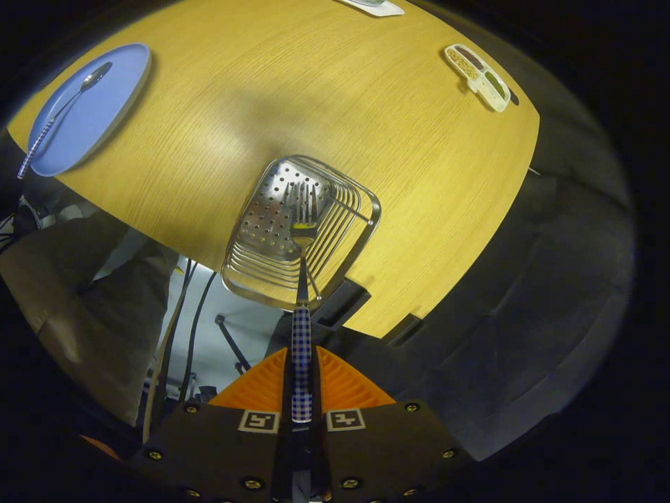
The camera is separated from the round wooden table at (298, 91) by 6.6 in.
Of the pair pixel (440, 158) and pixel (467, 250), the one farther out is pixel (467, 250).
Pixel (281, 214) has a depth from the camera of 8.8 in.
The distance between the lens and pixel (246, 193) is 8.2 in.
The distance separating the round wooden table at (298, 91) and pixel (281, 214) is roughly 6.1 in.
